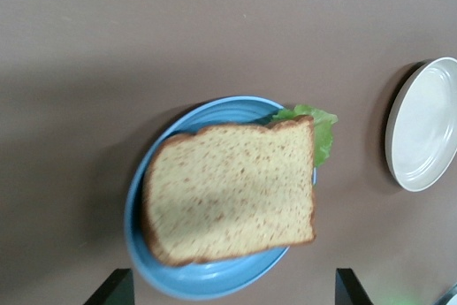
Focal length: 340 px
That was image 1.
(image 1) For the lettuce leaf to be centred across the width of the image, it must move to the left.
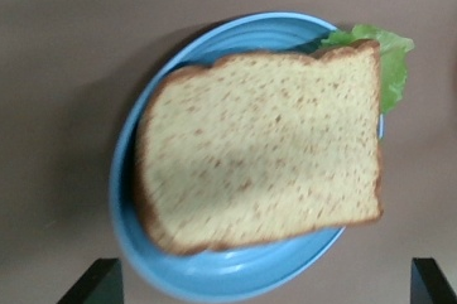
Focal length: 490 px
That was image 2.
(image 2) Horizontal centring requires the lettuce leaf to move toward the left.
